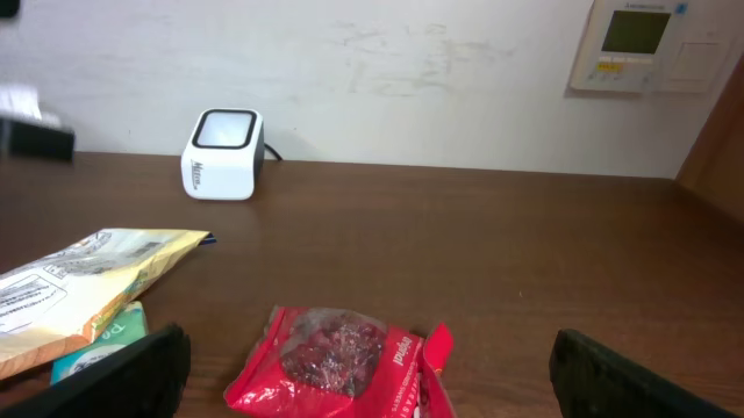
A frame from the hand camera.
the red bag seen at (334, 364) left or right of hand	Left
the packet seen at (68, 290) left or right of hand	Left
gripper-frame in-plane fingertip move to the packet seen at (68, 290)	Left 21.7 cm, down 9.5 cm
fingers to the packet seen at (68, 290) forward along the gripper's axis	14.6 cm
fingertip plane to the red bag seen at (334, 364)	11.1 cm
